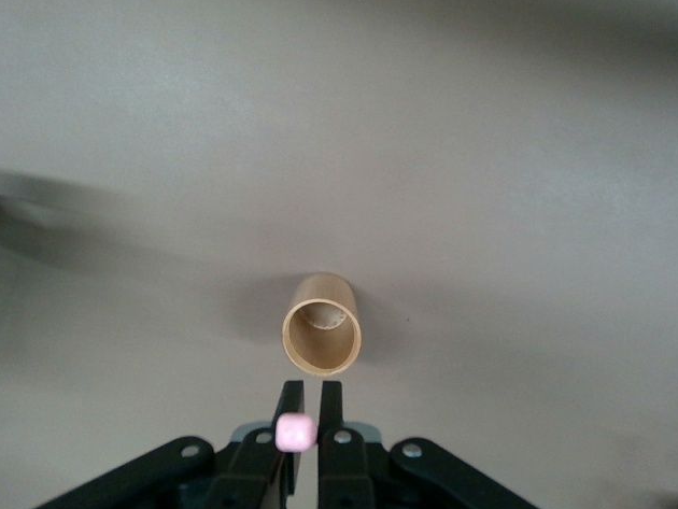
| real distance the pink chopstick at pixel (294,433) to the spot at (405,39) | 0.474 m |
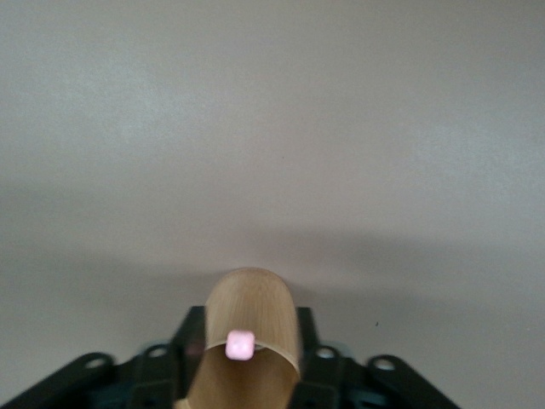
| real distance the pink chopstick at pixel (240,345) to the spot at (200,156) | 0.167 m |
